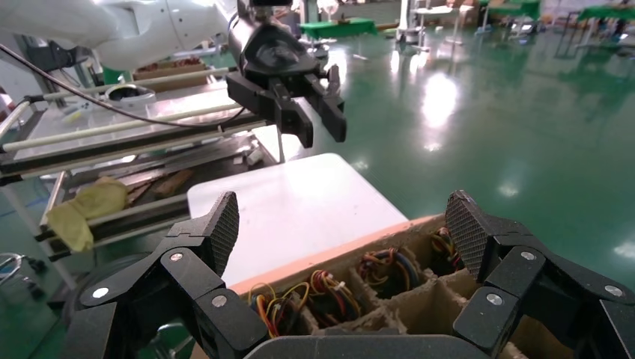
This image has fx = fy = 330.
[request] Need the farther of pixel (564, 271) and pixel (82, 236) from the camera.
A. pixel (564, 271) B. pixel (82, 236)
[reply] B. pixel (82, 236)
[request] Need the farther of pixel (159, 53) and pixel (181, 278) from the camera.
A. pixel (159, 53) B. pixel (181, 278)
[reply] A. pixel (159, 53)
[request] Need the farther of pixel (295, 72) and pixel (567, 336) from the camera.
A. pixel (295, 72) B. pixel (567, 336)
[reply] A. pixel (295, 72)
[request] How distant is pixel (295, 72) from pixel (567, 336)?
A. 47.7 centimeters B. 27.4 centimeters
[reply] B. 27.4 centimeters
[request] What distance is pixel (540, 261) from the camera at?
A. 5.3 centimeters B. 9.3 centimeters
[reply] B. 9.3 centimeters
